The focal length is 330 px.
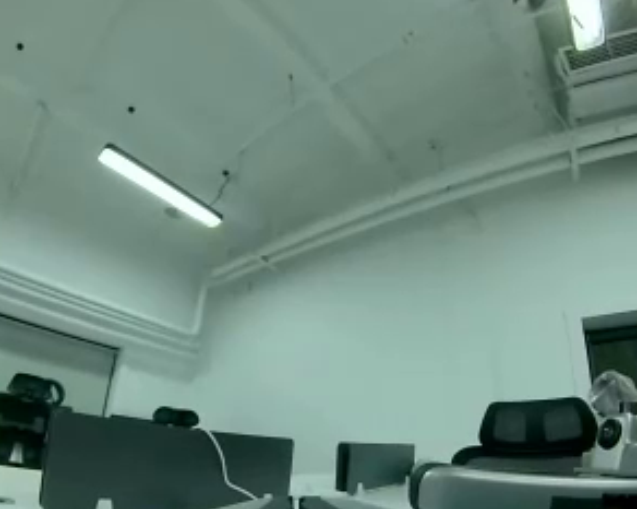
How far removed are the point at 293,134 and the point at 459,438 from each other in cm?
275.8

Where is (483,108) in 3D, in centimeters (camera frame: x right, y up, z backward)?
(133.9, 124.3, -262.1)

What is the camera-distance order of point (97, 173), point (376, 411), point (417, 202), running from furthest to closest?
point (97, 173) → point (417, 202) → point (376, 411)

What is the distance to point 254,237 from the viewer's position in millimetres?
4119

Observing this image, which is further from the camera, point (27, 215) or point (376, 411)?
point (27, 215)

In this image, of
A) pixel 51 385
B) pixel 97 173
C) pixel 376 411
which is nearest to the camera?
pixel 51 385

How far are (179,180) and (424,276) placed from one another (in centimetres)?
260.6

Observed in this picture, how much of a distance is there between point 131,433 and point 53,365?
332.5 cm

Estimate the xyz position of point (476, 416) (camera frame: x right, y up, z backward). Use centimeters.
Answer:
(110.5, -104.2, -195.6)

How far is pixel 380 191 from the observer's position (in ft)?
11.402

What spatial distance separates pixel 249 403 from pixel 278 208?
7.050 feet

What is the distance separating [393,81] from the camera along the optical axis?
2.517 metres

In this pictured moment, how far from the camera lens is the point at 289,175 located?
3345 mm

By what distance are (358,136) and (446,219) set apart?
1018 millimetres

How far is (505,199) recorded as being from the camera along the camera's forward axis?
2647mm

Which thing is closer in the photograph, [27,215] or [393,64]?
[393,64]

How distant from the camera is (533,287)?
2.175 m

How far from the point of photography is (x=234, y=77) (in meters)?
2.505

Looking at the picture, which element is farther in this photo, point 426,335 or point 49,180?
point 49,180

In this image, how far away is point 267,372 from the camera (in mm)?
3209

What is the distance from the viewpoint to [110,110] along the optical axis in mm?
2616

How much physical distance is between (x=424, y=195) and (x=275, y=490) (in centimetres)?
246.3

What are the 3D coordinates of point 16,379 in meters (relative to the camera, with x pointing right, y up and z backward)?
(-2.310, -0.817, -1.804)
